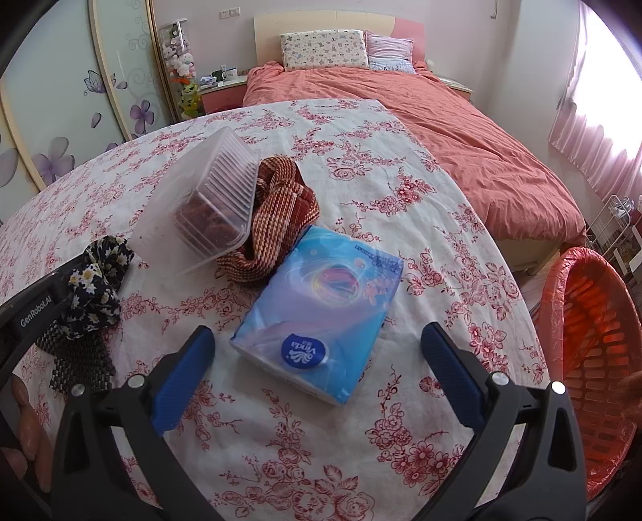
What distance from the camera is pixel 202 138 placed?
0.804ft

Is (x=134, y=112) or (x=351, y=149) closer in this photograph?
(x=351, y=149)

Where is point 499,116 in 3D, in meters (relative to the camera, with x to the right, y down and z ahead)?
(2.063, -1.669, 1.878)

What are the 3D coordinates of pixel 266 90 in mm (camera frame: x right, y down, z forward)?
(-302, -971, 1129)

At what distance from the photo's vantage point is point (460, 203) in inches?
6.68

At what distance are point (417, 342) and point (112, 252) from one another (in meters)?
0.19

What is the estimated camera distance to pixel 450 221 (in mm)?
158

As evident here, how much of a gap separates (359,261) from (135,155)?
1.105 ft

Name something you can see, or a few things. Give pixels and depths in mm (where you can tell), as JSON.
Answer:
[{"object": "clear plastic container", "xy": [201, 213]}, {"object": "red striped cloth", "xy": [277, 225], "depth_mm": 119}, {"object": "blue tissue pack", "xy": [321, 309], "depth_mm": 99}, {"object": "coral cover", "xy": [462, 128], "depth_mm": 861}, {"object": "orange basket", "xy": [594, 361]}]

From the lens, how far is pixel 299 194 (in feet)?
0.43

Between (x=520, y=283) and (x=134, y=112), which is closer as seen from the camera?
(x=520, y=283)

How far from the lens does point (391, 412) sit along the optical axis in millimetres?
92

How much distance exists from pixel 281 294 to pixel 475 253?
12.8cm

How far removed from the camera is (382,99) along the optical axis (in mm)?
1033

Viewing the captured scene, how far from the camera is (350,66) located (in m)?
1.46

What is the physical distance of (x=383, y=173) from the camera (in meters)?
0.19

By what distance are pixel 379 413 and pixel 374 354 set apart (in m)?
0.03

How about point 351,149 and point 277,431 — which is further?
point 351,149
